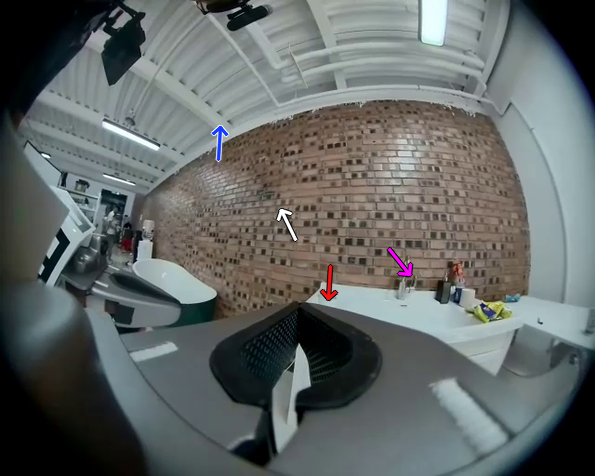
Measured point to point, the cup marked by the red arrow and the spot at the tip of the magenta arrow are 588 mm apart.
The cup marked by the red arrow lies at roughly 579 mm from the camera.
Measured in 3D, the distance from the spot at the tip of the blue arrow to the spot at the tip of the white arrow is 2027 mm.
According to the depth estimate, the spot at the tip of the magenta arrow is 730 mm from the camera.
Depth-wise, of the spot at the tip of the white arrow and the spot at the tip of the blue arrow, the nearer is the spot at the tip of the white arrow.
